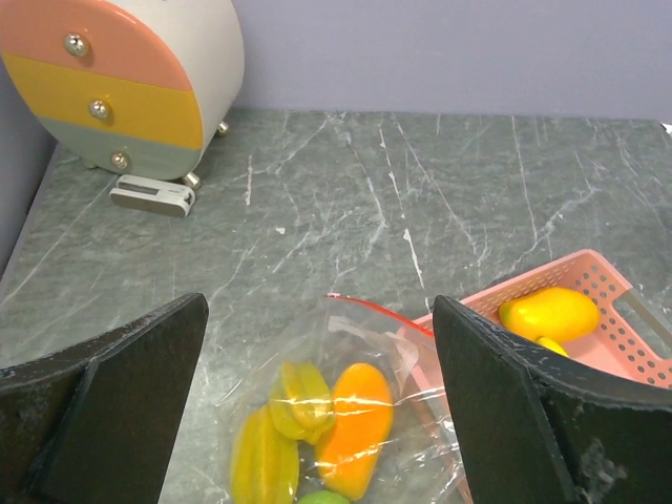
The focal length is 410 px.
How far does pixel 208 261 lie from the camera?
1.722ft

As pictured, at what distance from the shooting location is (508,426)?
0.247 feet

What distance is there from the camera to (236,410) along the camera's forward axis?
0.42 m

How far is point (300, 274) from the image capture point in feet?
1.73

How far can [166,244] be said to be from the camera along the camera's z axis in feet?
1.75

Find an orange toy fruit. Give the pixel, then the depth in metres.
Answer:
[356,425], 0.377 metres

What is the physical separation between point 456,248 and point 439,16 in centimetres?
35.4

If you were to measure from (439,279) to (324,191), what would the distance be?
21.2 centimetres

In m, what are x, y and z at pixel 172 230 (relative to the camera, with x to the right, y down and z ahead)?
(-0.216, -0.032, 0.547)

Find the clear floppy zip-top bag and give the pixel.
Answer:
(347, 340)

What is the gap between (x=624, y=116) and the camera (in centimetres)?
82.0

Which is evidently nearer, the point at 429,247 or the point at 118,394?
the point at 118,394

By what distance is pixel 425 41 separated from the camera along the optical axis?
25.48 inches

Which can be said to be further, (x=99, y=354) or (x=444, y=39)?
(x=444, y=39)

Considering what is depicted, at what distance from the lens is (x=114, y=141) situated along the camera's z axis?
515mm

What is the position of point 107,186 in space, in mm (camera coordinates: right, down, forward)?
(-321, -97, 576)

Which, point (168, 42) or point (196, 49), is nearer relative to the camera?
point (168, 42)

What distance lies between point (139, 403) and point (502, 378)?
0.285ft

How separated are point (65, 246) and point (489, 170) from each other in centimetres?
63.8
